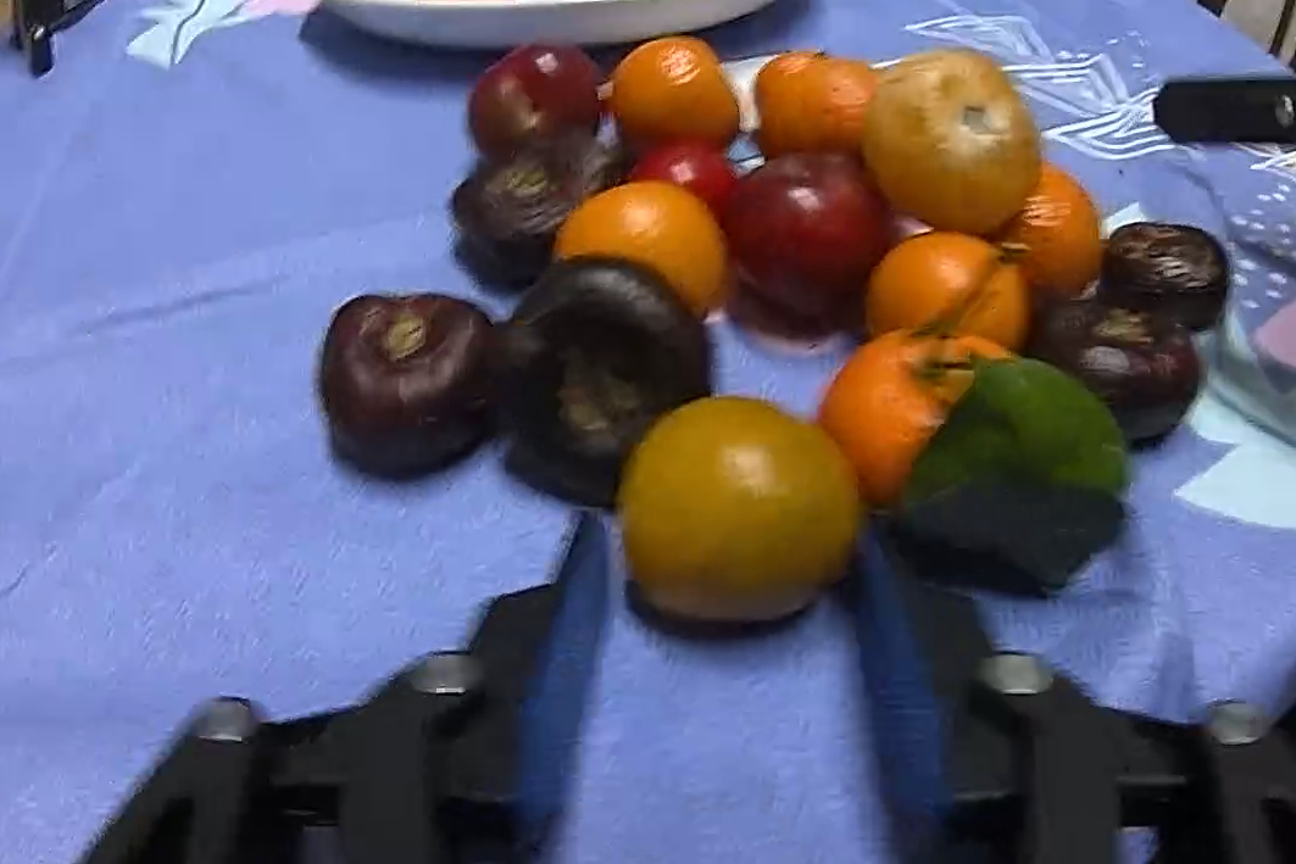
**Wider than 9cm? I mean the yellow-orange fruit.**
no

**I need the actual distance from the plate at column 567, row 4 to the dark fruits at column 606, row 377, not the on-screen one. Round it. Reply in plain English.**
The distance separating the plate and the dark fruits is roughly 17cm.

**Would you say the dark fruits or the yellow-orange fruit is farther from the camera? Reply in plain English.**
Of the pair the dark fruits and the yellow-orange fruit, the one farther out is the dark fruits.

